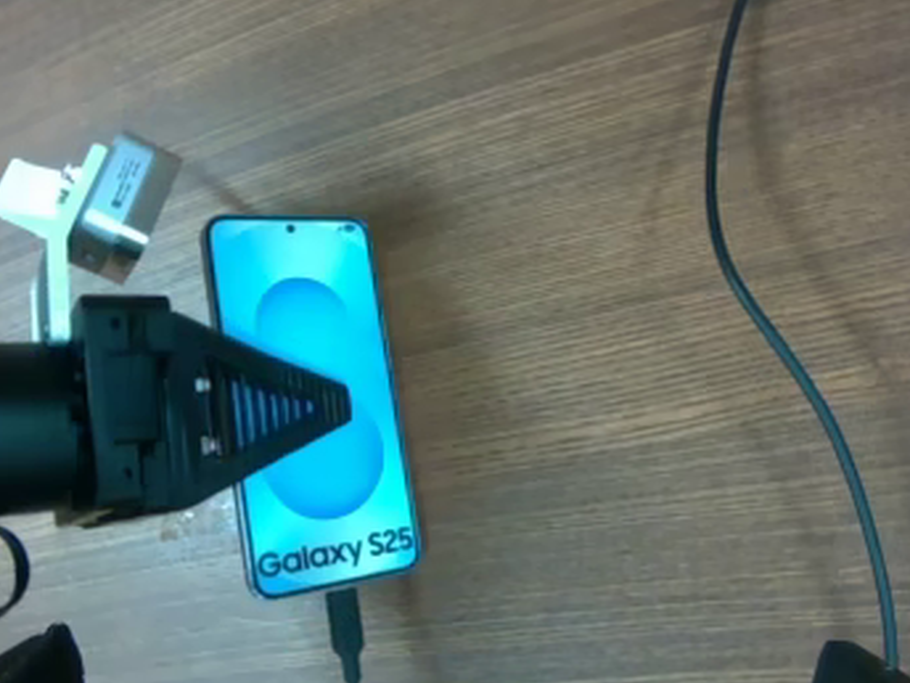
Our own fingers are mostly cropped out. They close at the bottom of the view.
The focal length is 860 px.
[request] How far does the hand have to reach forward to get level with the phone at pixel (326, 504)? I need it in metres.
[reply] 0.194 metres
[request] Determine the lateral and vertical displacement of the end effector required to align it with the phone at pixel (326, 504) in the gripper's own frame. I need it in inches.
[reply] left by 1.7 inches, down by 4.2 inches
